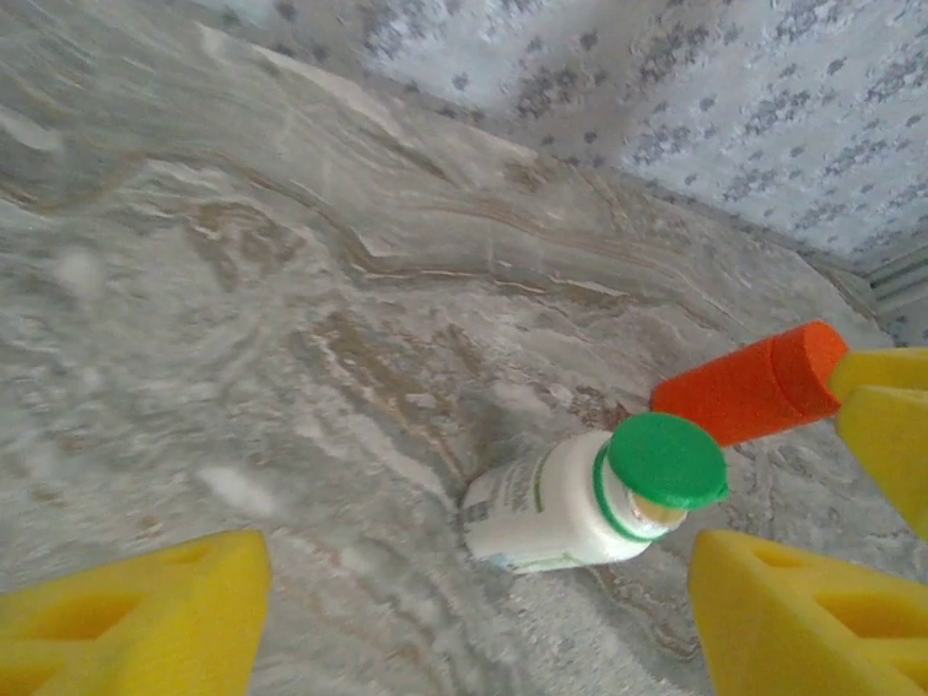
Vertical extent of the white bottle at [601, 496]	5 inches
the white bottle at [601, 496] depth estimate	8 inches
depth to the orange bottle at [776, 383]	12 inches
